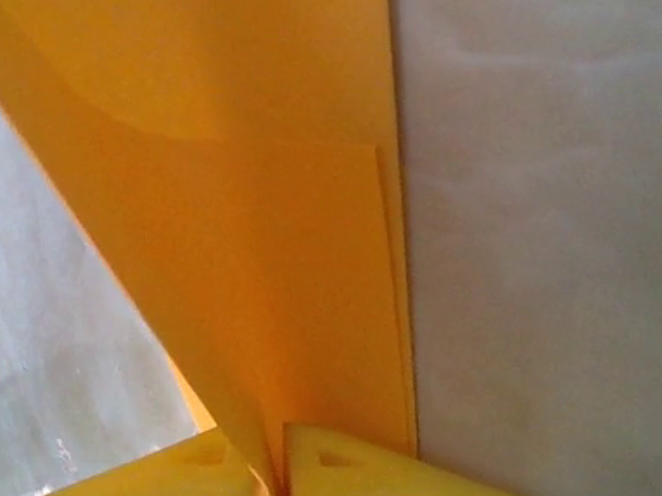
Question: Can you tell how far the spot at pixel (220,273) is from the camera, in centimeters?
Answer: Estimated at 8.9 cm.

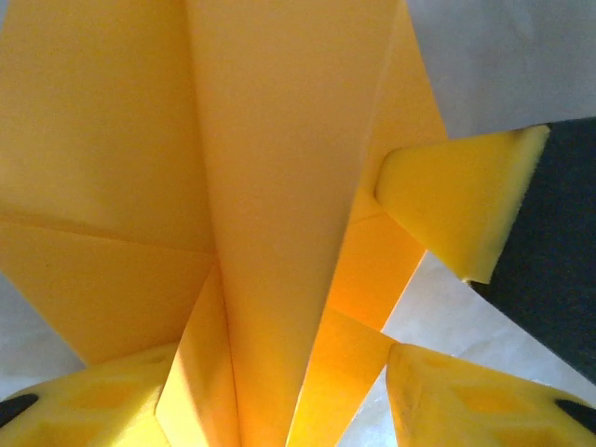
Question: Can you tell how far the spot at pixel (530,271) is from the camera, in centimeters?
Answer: Estimated at 7.2 cm.

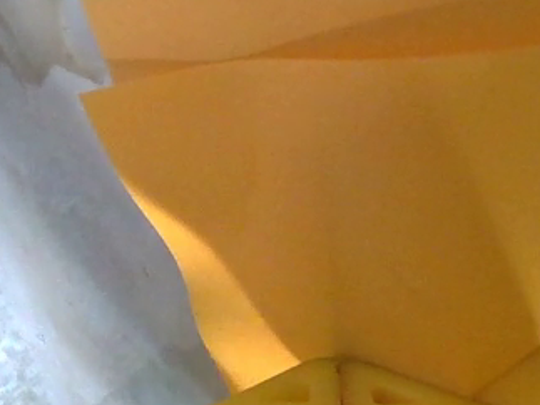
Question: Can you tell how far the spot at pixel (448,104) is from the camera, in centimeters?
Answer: Estimated at 5.9 cm.

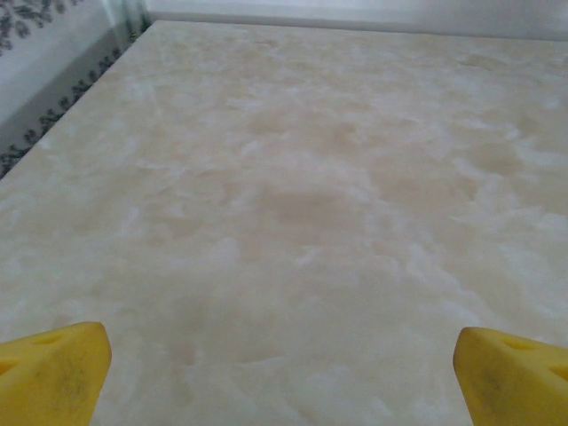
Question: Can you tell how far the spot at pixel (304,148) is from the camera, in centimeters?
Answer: Estimated at 26.5 cm.

